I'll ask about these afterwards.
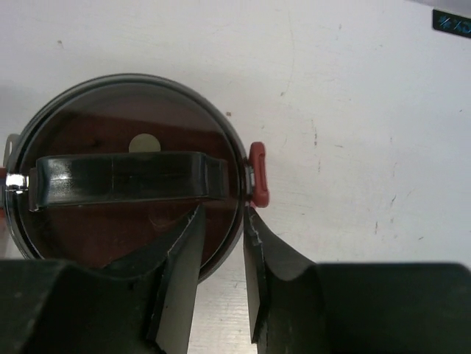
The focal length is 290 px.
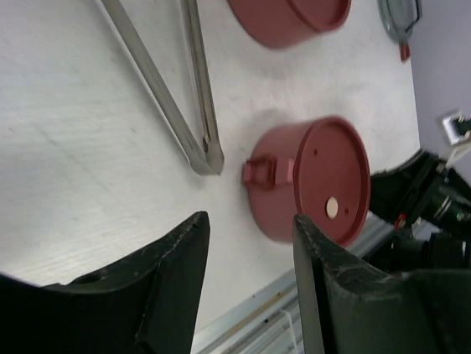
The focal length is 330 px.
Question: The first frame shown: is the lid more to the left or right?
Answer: left

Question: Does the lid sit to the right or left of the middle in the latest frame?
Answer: right

